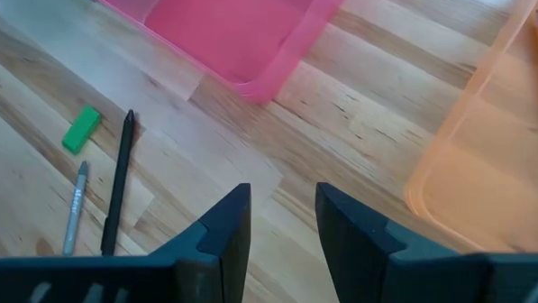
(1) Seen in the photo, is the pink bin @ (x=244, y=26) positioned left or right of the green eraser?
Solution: right
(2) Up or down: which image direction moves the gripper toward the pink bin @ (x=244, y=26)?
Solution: up
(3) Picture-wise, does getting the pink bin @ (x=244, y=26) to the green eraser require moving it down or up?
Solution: down
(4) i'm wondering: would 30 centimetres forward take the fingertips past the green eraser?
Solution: yes
